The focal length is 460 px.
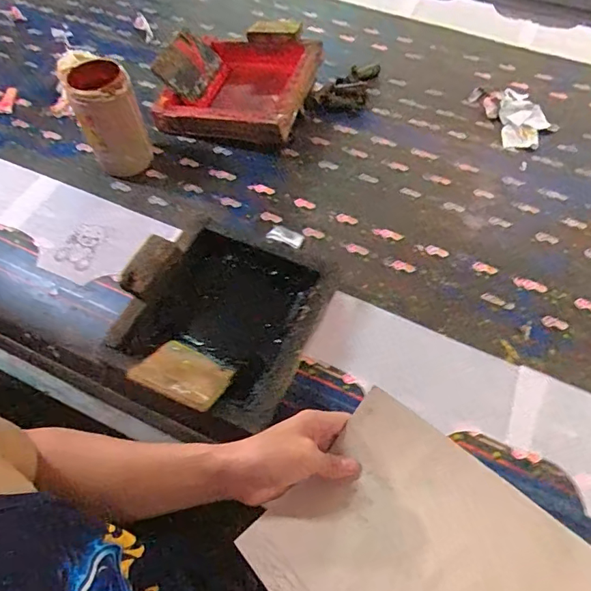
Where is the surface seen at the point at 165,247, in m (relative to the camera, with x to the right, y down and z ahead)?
(-0.184, -0.068, 0.653)

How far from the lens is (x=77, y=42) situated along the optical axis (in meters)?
0.971

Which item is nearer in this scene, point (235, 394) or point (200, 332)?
point (235, 394)

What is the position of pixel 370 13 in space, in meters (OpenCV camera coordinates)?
(0.175, -0.653, 1.068)

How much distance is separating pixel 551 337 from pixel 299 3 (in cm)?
89.6

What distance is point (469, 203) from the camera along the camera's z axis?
778 millimetres

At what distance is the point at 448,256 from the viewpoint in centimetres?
73.0

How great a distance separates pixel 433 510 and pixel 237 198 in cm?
55.7

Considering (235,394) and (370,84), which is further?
(370,84)

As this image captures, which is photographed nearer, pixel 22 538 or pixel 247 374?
pixel 22 538

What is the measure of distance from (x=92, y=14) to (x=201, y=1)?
0.247m

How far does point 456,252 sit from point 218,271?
0.375m

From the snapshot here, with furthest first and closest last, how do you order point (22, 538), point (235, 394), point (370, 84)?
point (370, 84)
point (235, 394)
point (22, 538)

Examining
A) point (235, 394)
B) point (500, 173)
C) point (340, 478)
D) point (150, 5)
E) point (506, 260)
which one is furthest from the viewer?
point (150, 5)

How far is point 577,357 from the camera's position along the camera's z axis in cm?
63.8

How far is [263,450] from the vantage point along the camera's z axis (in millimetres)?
412

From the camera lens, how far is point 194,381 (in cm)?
56.1

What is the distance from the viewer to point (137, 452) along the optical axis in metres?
0.424

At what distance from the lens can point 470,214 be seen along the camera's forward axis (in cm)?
76.6

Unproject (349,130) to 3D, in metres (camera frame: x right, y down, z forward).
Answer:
(0.101, -0.310, 0.866)

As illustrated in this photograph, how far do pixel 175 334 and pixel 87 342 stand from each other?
4.89 inches

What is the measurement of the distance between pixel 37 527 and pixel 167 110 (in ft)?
2.373

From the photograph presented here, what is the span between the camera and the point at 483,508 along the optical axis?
37.4 cm
